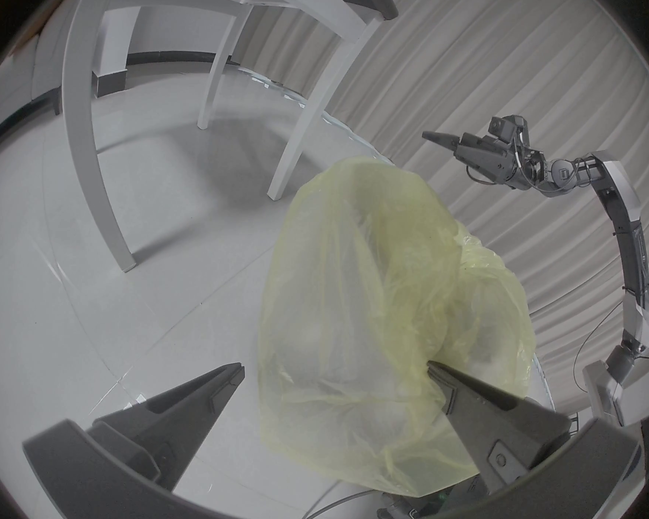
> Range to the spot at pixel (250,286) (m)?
0.303
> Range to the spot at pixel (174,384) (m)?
0.174
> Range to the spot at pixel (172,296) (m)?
0.231
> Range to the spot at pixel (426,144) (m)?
1.011
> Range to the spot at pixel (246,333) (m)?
0.259
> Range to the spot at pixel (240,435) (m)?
0.175
